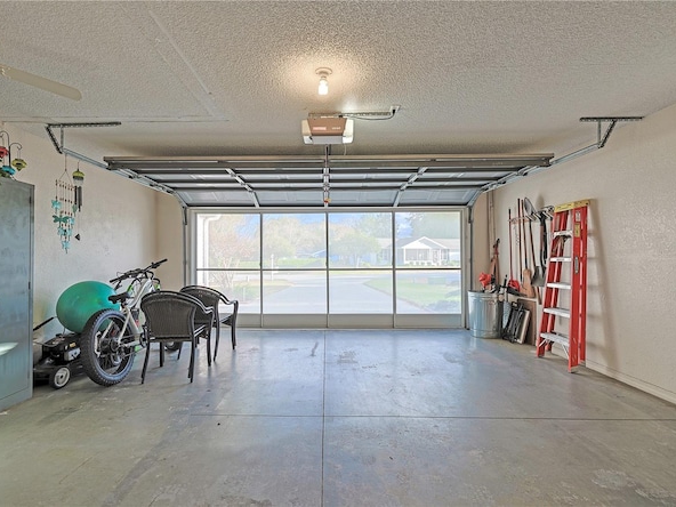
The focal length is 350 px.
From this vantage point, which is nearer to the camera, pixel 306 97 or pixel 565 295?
pixel 306 97

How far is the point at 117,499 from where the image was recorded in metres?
1.88

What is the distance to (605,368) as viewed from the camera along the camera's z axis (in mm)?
3895

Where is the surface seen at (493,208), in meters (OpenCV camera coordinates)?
(2.86, -0.83, 6.47)

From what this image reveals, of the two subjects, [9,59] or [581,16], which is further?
[9,59]

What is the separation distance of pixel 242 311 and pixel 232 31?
5.36 m

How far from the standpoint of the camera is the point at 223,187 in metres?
5.77

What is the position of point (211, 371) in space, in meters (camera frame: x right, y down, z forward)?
(-1.46, 1.36, 4.00)

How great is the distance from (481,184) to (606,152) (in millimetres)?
1914

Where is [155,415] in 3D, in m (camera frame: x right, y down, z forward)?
(-1.52, 1.35, 2.90)

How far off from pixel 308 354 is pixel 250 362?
80 centimetres

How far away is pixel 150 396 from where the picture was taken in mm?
3284

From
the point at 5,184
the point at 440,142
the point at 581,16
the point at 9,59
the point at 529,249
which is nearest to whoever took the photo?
the point at 581,16

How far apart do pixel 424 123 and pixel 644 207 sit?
227 cm

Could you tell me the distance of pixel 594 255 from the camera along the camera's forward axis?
404 centimetres

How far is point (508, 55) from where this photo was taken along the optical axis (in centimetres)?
231

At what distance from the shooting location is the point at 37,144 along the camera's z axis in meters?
3.77

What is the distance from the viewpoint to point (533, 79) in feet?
8.62

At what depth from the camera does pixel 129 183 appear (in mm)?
5617

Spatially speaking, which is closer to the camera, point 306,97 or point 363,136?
point 306,97

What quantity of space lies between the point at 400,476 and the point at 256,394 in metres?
1.70

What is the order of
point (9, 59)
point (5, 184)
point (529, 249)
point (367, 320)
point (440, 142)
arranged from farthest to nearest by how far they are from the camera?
point (367, 320) → point (529, 249) → point (440, 142) → point (5, 184) → point (9, 59)

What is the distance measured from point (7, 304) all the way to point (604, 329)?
5856 mm
